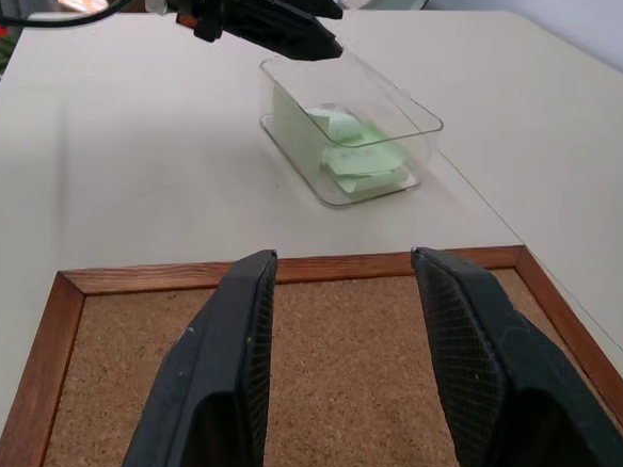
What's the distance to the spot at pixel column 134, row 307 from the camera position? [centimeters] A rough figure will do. 22 cm
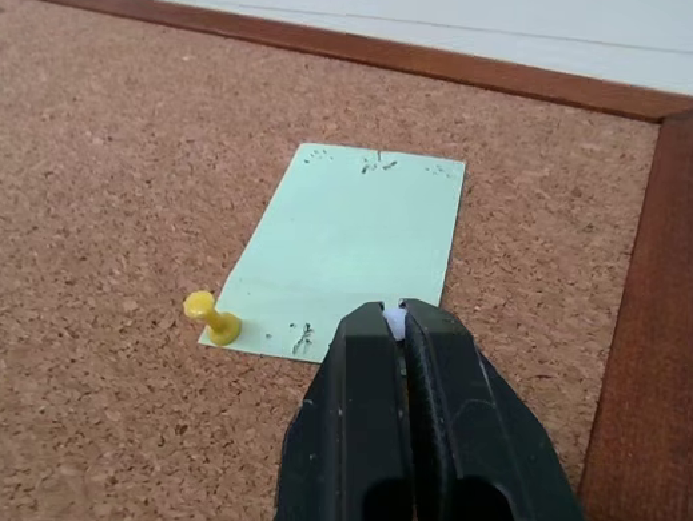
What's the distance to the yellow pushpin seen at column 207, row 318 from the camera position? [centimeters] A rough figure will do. 11 cm
